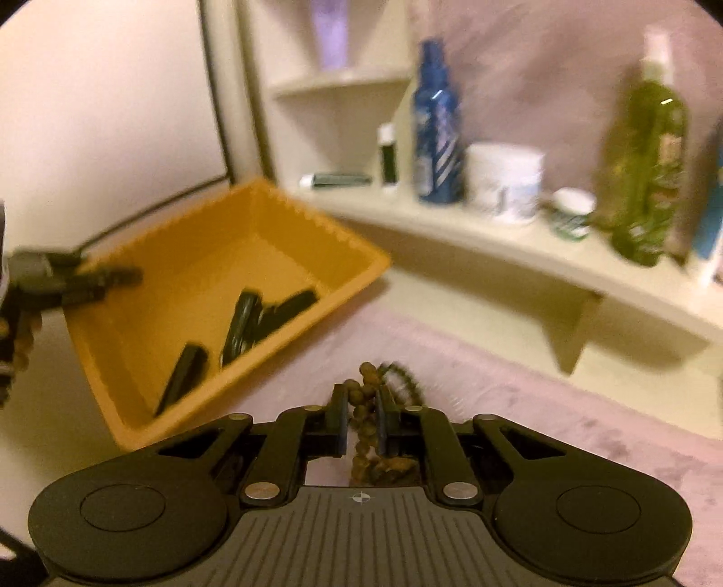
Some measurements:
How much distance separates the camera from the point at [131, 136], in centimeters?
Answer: roughly 39.0 centimeters
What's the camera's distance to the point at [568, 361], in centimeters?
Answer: roughly 24.8 centimeters
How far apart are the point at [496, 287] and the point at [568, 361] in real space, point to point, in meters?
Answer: roughly 0.135 meters
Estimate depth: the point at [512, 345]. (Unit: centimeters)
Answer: roughly 29.1 centimeters
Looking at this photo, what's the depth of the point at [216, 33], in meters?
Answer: roughly 0.375 meters
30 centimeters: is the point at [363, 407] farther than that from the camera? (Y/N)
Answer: N
